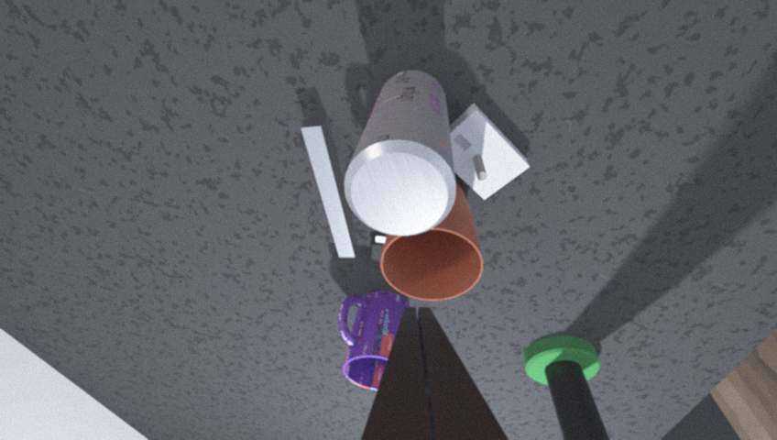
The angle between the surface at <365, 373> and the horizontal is 89 degrees.
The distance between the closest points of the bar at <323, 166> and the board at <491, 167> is 8.4 cm.
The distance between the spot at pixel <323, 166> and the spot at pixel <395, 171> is 14.6 cm.
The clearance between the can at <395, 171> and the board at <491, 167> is 0.7 cm.
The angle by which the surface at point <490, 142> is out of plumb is 90 degrees.
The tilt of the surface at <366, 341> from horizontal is 89 degrees.
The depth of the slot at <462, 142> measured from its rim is 0.5 cm.
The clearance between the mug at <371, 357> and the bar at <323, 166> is 5.3 cm.
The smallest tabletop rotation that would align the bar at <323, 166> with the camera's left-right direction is 83 degrees.
